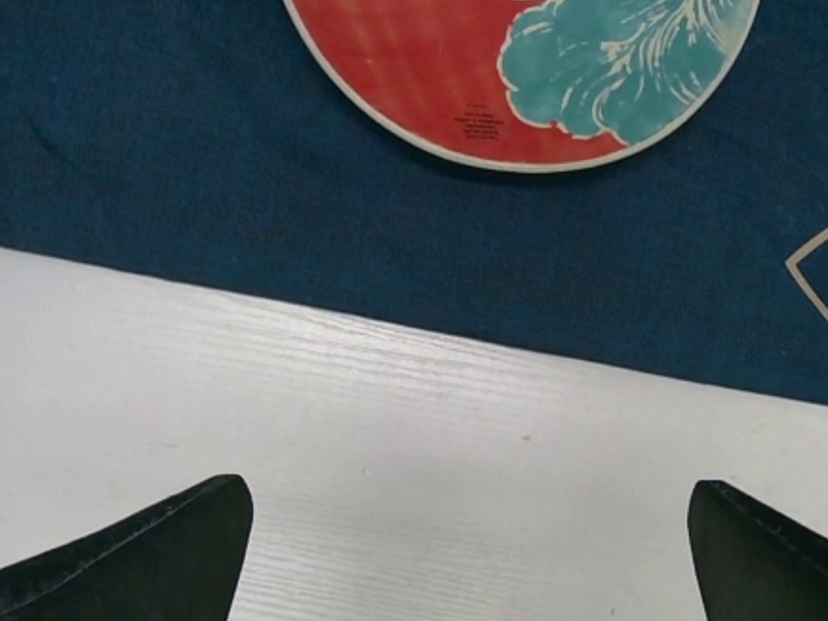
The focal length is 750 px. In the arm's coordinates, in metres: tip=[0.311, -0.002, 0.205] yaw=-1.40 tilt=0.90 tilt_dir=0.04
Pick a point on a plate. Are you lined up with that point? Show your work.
Plate: pixel (511, 54)
Where the gripper would land, going straight down: (417, 447)
Offset right in the picture ≈ 0.039 m
Offset up in the picture ≈ 0.172 m
Picture right, in the arm's axes = (cos(yaw), sin(yaw)) = (cos(-1.40), sin(-1.40)) = (0.170, -0.985)
Picture up, in the arm's axes = (-sin(yaw), cos(yaw)) = (0.985, 0.170)
Move = offset right × picture right + offset up × picture up = 0.039 × (0.170, -0.985) + 0.172 × (0.985, 0.170) = (0.176, -0.009) m
Target = tip + move = (0.311, -0.002) + (0.176, -0.009) = (0.487, -0.011) m
Distance to move = √(0.176² + (-0.009)²) = 0.176 m
Lined up (within 0.02 m)? 0.176 ≥ 0.02, so no
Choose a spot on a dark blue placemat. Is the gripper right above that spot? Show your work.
Dark blue placemat: pixel (130, 111)
Where the gripper would land, going straight down: (417, 447)
Offset right in the picture ≈ -0.123 m
Offset up in the picture ≈ 0.142 m
Picture right, in the arm's axes = (cos(yaw), sin(yaw)) = (cos(-1.40), sin(-1.40)) = (0.170, -0.985)
Picture up, in the arm's axes = (-sin(yaw), cos(yaw)) = (0.985, 0.170)
Move = offset right × picture right + offset up × picture up = -0.123 × (0.170, -0.985) + 0.142 × (0.985, 0.170) = (0.119, 0.145) m
Target = tip + move = (0.311, -0.002) + (0.119, 0.145) = (0.430, 0.143) m
Distance to move = √(0.119² + 0.145²) = 0.188 m
Lined up (within 0.02 m)? 0.188 ≥ 0.02, so no
